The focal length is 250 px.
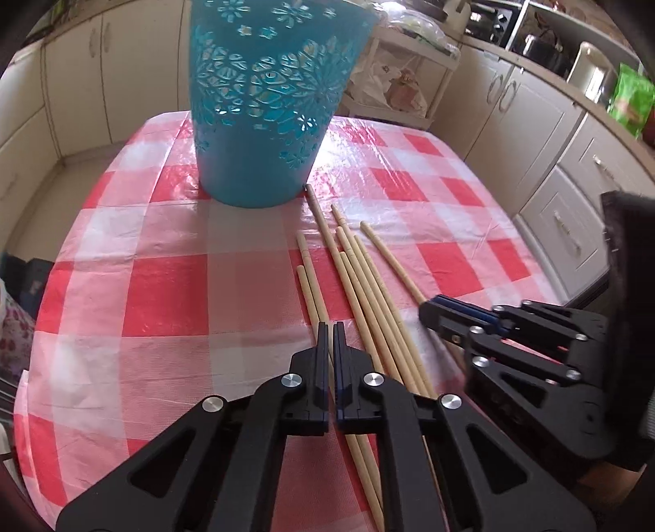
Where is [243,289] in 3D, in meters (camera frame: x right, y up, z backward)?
(-0.049, -0.014, -0.145)

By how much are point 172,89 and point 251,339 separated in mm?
1068

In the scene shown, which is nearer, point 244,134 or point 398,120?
point 244,134

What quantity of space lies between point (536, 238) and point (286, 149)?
79.2 centimetres

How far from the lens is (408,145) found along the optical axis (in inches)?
13.20

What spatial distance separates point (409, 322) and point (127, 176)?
0.27m

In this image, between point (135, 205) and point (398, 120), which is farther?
point (398, 120)

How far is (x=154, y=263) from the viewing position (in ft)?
0.45

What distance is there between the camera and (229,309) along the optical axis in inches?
5.32

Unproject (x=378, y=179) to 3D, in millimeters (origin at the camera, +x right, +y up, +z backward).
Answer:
(56, 93, -254)

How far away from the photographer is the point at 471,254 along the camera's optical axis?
8.67 inches

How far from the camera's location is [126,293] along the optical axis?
0.389ft

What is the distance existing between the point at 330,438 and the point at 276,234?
13.6 centimetres

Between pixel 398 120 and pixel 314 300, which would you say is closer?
pixel 314 300

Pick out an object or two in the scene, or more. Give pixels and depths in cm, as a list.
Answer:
- tall blue cut-out basket (266, 102): 11.5 cm
- red-and-white checked tablecloth (164, 295): 12.7 cm

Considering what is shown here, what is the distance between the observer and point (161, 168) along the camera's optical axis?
0.19 m

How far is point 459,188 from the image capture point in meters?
0.30

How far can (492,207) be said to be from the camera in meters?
0.29
